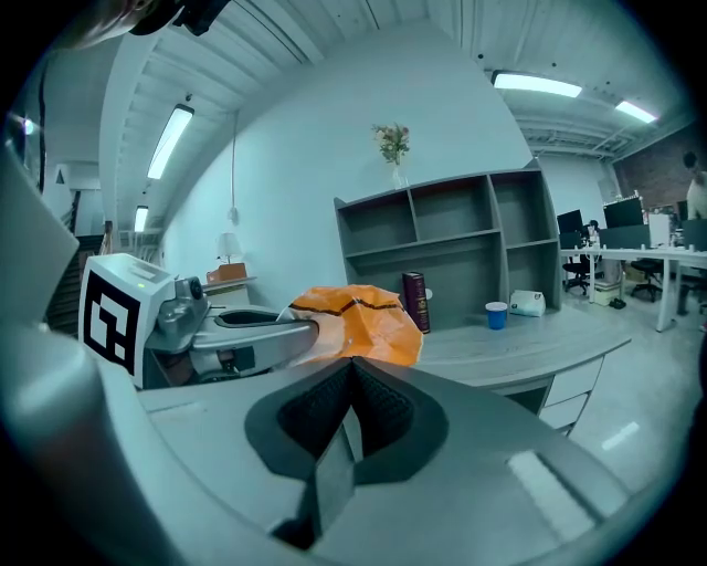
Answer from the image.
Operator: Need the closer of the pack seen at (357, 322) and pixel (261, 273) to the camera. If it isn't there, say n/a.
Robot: The pack seen at (357, 322)
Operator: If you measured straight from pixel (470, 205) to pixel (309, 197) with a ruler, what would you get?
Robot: 31.8 inches
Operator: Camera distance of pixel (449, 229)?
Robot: 25.5 inches
